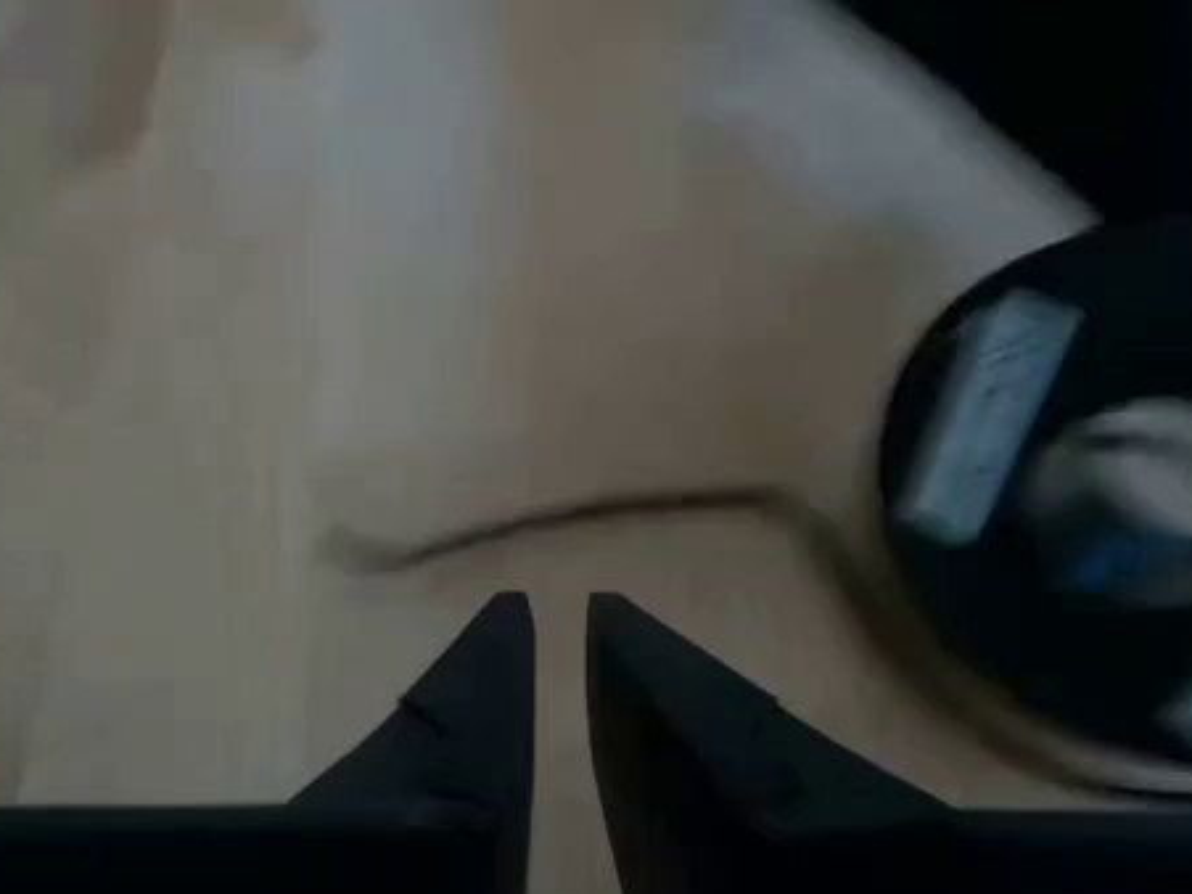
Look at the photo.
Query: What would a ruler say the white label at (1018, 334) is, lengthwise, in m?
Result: 0.034 m
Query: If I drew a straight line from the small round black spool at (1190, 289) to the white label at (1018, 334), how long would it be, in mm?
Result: 20 mm
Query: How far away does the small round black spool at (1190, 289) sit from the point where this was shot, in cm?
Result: 10.7 cm
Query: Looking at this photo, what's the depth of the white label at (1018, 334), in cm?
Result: 11.3 cm
